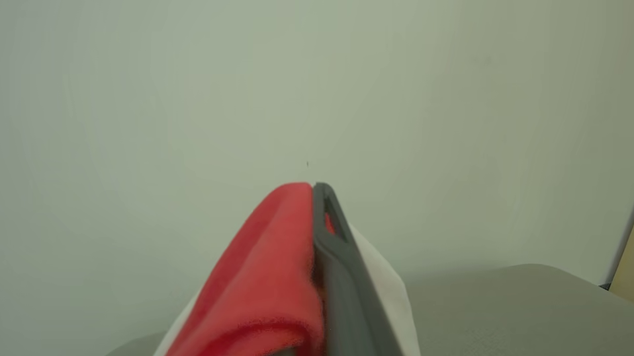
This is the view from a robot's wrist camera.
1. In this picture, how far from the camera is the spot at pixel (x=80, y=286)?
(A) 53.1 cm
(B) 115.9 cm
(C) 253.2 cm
(A) 53.1 cm
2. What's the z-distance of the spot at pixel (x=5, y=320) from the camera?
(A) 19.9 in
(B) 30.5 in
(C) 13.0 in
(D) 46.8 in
(A) 19.9 in
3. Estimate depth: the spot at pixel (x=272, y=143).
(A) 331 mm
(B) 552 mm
(B) 552 mm
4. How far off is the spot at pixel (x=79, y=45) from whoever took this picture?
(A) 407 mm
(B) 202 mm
(A) 407 mm
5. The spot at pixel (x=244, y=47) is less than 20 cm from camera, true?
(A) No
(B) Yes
(A) No
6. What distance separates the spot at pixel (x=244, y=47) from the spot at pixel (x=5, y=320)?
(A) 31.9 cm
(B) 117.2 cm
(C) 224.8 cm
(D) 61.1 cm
(D) 61.1 cm
